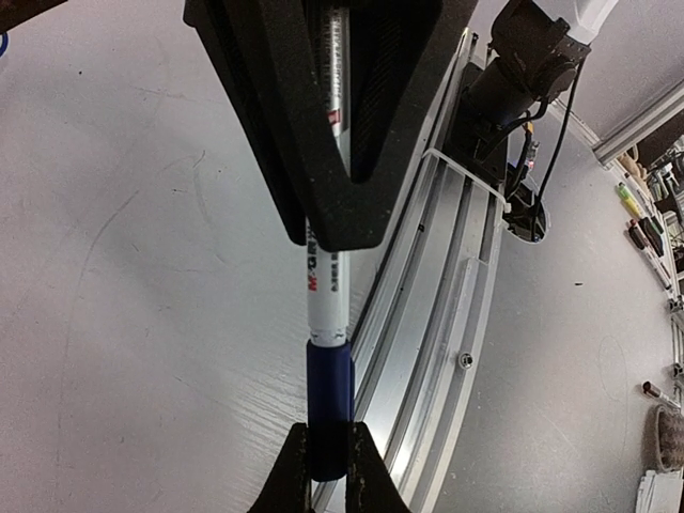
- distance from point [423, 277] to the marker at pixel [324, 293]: 183 millimetres
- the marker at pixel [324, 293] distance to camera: 83 millimetres
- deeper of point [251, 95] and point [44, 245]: point [44, 245]
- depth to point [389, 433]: 197 millimetres
